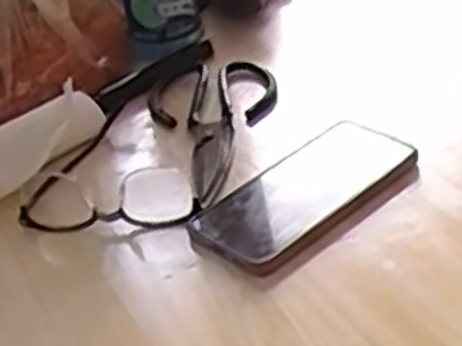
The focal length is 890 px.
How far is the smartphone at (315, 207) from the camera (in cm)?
61.6
